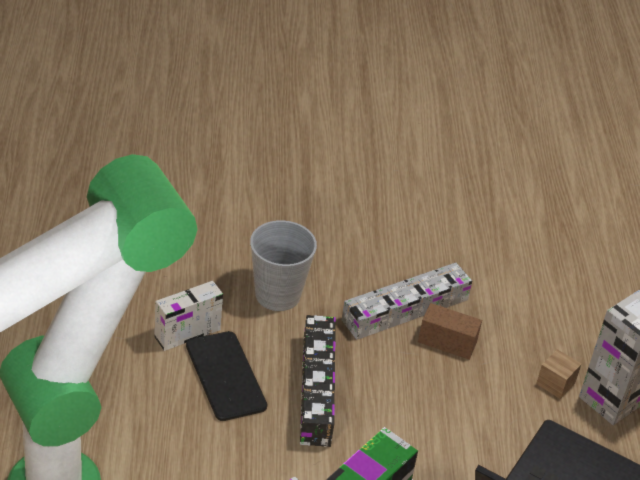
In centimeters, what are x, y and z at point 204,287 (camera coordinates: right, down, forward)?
(-15.4, 6.3, 194.6)

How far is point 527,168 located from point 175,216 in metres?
0.966

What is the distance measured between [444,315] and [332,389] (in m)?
0.213

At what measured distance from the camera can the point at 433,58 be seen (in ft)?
8.235

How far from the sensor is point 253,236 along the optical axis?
1.987 meters

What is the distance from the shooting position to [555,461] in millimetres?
1861

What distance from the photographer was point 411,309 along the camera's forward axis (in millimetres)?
2021

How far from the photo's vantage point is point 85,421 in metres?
1.617

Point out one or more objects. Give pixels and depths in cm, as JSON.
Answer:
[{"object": "box", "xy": [318, 381], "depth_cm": 187.7}]

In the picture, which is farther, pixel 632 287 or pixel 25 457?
pixel 632 287

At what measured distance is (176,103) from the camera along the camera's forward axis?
2.349 m

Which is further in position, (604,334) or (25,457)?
(604,334)

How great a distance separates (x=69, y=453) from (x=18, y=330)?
0.336m

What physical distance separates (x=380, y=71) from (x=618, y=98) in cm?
40.8

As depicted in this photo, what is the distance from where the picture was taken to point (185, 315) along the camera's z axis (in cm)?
192.8

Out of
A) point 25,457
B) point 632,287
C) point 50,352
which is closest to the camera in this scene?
point 50,352

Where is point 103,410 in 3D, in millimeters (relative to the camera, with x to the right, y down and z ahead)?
(-277, 219, 1866)

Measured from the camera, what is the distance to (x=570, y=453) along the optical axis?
1.873m
